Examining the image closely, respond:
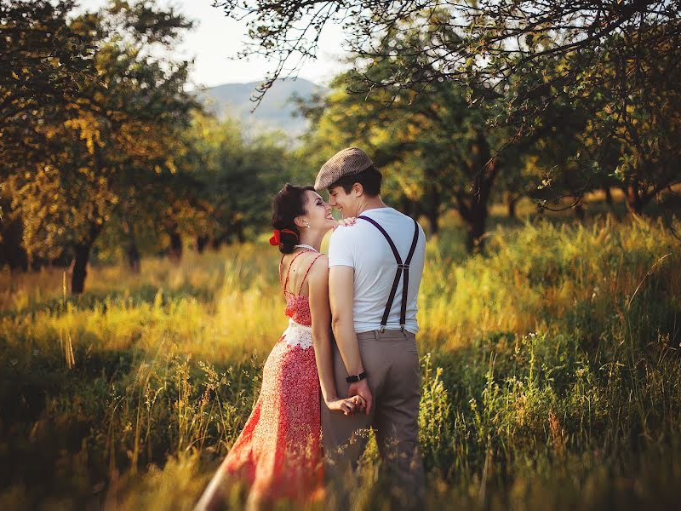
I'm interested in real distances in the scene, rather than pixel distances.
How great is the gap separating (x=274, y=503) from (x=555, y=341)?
13.6ft

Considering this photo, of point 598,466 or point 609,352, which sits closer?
point 598,466

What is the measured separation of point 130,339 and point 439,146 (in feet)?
27.5

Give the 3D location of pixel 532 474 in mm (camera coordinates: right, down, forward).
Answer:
(984, 1124, 2525)

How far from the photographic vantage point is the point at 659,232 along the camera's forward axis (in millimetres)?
7783

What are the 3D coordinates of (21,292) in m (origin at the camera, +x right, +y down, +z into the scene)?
(-6.05, 0.70, 9.33)

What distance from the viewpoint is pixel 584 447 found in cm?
331

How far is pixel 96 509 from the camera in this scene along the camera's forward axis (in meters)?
2.02

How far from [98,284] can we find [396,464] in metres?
12.2

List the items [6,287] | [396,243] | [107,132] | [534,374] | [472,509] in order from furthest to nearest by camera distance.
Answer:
[6,287], [107,132], [534,374], [396,243], [472,509]

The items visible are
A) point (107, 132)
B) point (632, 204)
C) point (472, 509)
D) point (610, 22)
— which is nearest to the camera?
point (472, 509)

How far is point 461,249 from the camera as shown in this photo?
46.9 ft

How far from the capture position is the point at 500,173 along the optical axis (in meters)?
13.5

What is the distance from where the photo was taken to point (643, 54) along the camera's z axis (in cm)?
440

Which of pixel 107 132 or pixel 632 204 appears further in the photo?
pixel 632 204

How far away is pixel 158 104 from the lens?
33.0 ft

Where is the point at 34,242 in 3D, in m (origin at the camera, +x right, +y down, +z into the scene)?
(-6.43, -0.28, 10.32)

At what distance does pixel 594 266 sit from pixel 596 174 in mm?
3445

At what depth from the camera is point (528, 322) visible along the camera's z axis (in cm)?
622

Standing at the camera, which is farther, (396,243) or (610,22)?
(610,22)

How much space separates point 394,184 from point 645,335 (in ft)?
32.2

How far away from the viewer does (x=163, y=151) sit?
10391 mm

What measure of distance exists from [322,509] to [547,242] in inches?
323
